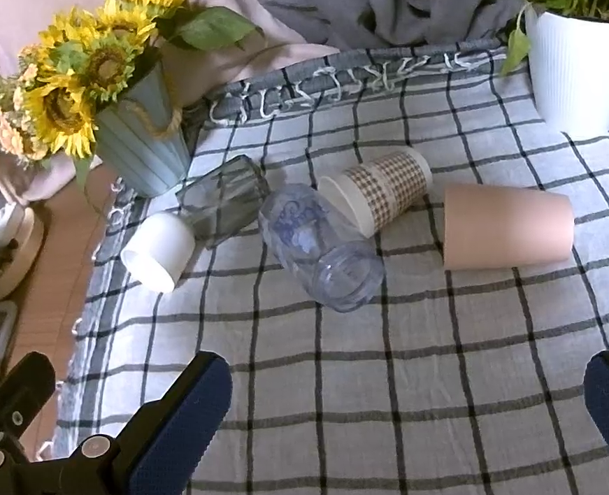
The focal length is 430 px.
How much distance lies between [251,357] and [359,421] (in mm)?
116

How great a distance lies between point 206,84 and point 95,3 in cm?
22.2

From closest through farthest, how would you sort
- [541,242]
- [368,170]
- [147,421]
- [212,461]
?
[147,421] < [541,242] < [212,461] < [368,170]

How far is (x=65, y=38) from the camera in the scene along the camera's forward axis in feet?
1.33

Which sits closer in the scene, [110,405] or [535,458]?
[535,458]

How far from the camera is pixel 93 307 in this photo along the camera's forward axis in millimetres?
488

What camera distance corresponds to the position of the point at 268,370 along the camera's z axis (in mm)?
366

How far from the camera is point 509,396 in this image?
0.28 meters

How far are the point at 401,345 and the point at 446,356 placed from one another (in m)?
0.04

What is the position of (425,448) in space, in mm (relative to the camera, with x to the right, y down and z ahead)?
(81, 148, 281)

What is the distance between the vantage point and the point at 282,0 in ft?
1.85

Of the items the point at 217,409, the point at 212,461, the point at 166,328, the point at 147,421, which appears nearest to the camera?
the point at 147,421

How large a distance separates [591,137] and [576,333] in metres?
0.26

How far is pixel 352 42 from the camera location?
1.843ft

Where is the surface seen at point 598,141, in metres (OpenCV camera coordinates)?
(0.331, -0.123, 0.398)

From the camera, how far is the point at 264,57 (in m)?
0.61

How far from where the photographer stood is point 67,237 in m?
0.62

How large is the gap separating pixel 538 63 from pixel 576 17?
0.09 metres

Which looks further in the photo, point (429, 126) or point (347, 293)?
point (429, 126)

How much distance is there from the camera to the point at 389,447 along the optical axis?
0.29 metres

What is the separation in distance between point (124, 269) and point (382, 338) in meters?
0.33

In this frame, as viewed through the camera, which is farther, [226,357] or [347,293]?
[226,357]

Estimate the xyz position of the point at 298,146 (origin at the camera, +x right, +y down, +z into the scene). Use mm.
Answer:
(-11, -129, 548)
